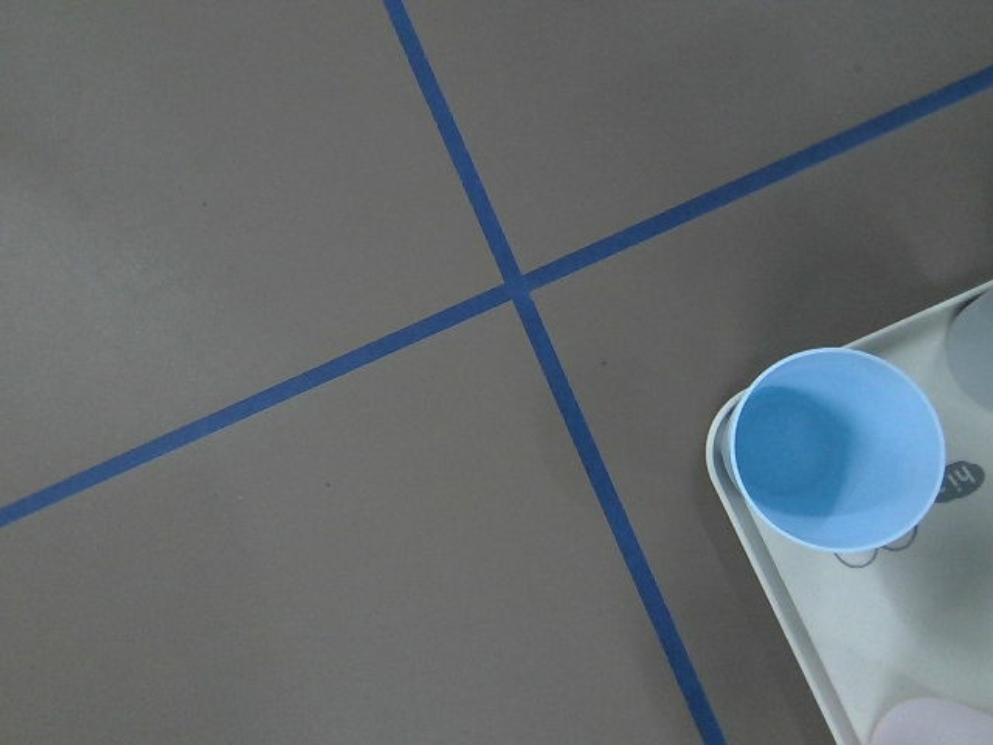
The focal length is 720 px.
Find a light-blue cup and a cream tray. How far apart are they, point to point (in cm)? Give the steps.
Light-blue cup: at (835, 449), depth: about 33.7 cm
Cream tray: at (852, 640), depth: about 33.9 cm
Offset across the image: about 9.0 cm
Depth offset = 33.9 - 33.7 = 0.2 cm
Distance = sqrt(offset across the image^2 + depth offset^2) = sqrt(9.0^2 + 0.2^2) = 9.0 cm
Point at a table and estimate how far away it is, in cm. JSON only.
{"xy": [309, 233], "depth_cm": 40.0}
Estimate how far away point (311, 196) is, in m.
0.403
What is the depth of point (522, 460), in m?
0.371
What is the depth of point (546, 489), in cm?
36.8
